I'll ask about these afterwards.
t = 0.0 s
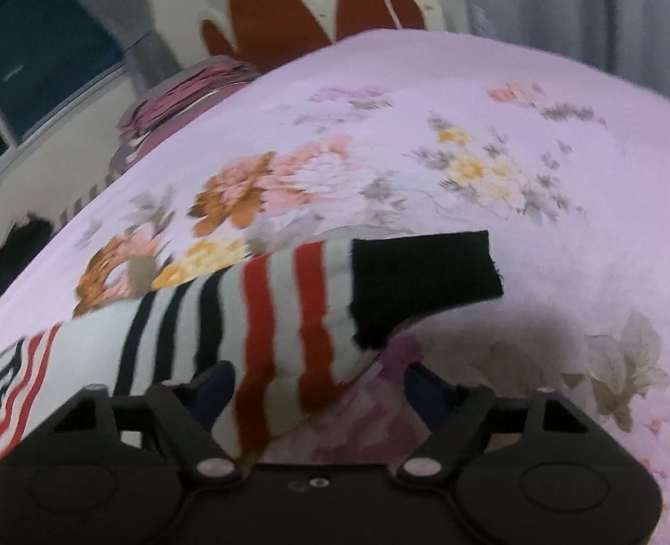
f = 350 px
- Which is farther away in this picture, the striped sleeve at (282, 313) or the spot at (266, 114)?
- The spot at (266, 114)
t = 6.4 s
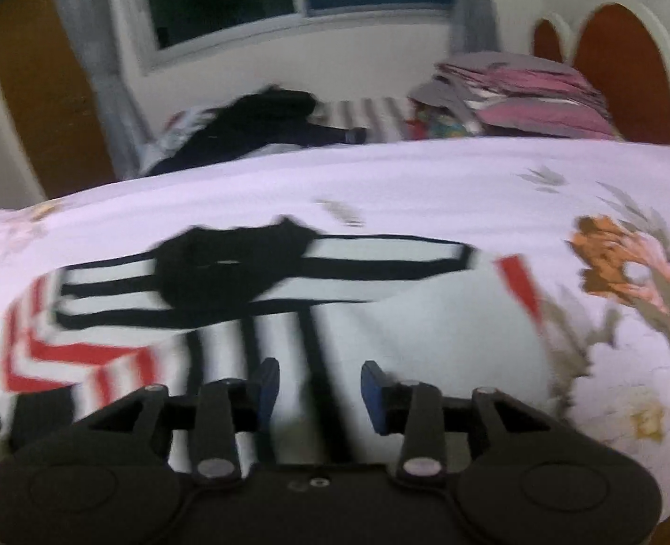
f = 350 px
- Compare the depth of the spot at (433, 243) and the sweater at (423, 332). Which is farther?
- The spot at (433, 243)
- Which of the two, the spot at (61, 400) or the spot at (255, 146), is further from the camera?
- The spot at (255, 146)
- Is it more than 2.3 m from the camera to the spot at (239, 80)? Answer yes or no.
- No
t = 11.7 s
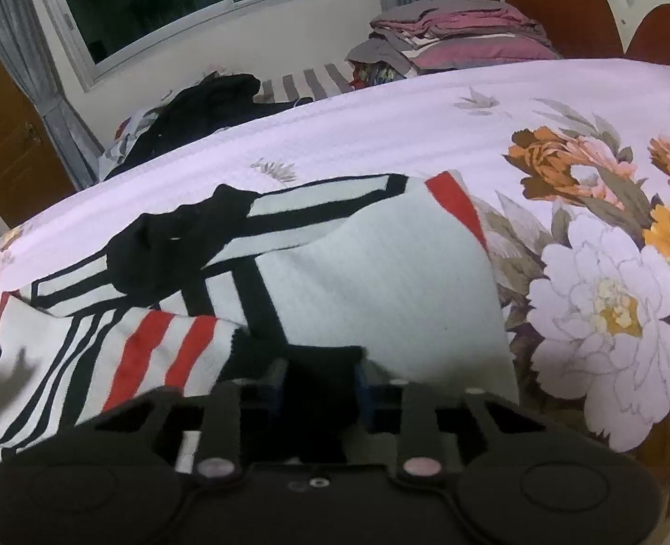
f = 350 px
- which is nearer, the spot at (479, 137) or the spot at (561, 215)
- The spot at (561, 215)
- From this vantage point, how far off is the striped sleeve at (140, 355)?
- 0.182 m
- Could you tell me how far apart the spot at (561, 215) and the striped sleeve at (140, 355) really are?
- 0.292 m
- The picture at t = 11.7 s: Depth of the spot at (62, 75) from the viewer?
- 1.227 m
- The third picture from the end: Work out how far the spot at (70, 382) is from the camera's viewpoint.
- 0.220 m
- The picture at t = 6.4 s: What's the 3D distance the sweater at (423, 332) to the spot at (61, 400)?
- 0.263 m
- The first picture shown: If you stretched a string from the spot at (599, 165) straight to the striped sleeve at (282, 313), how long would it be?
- 0.262 m
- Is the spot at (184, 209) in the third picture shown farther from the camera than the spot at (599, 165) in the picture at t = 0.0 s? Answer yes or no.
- Yes
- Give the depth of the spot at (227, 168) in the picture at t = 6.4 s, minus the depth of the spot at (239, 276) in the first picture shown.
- 0.213 m
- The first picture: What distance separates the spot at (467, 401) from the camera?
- 0.080 m
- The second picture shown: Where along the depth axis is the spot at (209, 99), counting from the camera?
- 1.607 m
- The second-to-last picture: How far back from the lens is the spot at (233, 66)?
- 1.512 m
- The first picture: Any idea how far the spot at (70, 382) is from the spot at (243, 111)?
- 0.407 m
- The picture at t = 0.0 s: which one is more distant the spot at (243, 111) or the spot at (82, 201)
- The spot at (82, 201)
